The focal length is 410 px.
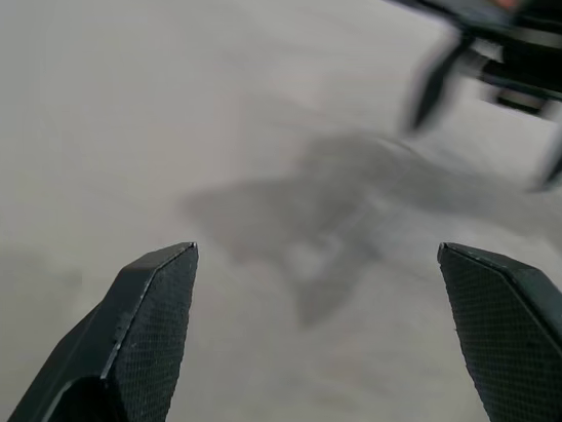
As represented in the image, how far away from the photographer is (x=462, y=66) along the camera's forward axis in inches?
9.09

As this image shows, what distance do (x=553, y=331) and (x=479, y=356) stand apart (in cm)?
2.4

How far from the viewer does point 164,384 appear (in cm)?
7.6

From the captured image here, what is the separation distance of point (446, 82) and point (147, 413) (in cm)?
22.7

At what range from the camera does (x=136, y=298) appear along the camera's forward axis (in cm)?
6.8

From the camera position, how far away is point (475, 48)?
8.91 inches

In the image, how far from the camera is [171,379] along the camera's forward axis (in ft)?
0.265

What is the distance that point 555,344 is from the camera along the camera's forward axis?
0.061 metres

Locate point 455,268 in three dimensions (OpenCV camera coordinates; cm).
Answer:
(4.2, 1.4, 9.7)

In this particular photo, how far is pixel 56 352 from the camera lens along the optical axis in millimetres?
61

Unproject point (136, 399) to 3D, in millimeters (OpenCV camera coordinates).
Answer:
(-23, 31, 63)

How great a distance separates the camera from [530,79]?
20.9 cm

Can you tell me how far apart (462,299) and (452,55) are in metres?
0.182

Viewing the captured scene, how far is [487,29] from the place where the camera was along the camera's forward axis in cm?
21.1

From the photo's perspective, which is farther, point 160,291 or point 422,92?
point 422,92

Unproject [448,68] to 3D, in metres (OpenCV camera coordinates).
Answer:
(0.095, -0.081, 0.229)

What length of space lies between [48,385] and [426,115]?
218mm

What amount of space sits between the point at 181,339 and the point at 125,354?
0.097ft
